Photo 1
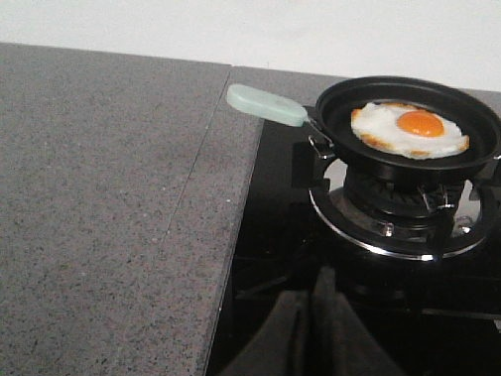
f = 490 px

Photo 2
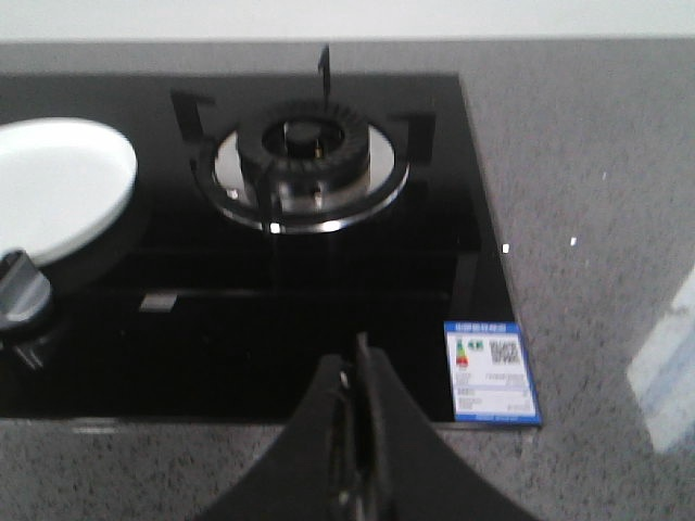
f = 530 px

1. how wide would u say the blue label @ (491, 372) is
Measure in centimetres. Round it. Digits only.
5
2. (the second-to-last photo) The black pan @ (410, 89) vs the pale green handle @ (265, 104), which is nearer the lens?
pale green handle
